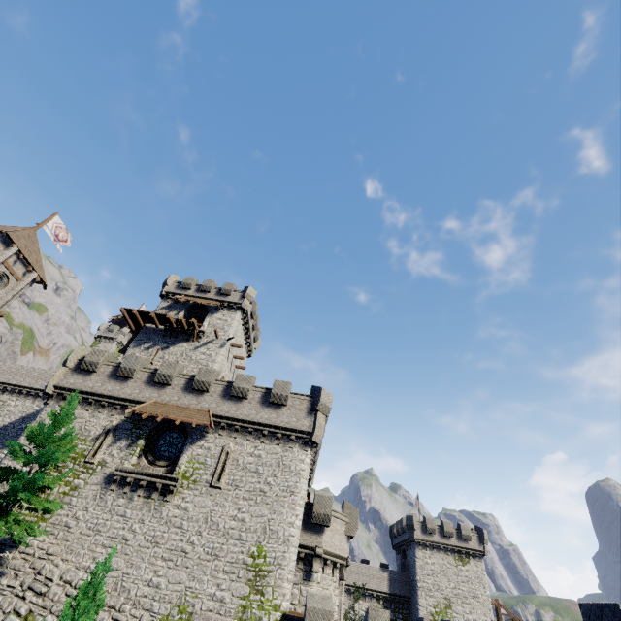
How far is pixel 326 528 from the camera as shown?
22.3m

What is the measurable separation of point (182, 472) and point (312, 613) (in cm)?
1073

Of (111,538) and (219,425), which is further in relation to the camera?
(219,425)

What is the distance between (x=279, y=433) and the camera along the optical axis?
22.0m

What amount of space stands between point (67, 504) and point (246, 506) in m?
10.7

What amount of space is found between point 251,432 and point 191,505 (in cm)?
541

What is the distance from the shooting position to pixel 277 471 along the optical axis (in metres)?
20.5

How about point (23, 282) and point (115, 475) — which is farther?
point (23, 282)

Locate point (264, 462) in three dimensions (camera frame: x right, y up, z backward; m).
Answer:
(-3.10, -10.20, -20.86)

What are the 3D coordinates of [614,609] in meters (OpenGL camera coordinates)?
(7.03, -6.92, -7.18)

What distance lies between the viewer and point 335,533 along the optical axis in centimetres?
2275

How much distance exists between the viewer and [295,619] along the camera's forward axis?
15.5 metres

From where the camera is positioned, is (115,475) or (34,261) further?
(34,261)

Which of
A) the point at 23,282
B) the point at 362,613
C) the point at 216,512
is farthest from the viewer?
the point at 362,613

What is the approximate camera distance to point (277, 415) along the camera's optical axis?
74.5 feet

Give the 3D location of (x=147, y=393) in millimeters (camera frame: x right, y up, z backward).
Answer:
(-12170, -6212, -23250)

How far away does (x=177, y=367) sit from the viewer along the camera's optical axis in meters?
24.3

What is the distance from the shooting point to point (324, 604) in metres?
15.3

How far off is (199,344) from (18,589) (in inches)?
821

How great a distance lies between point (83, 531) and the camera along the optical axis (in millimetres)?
17766

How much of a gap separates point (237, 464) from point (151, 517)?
546 centimetres

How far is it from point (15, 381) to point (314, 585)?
40.5 meters

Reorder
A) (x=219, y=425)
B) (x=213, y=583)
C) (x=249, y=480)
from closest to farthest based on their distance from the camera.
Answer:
1. (x=213, y=583)
2. (x=249, y=480)
3. (x=219, y=425)
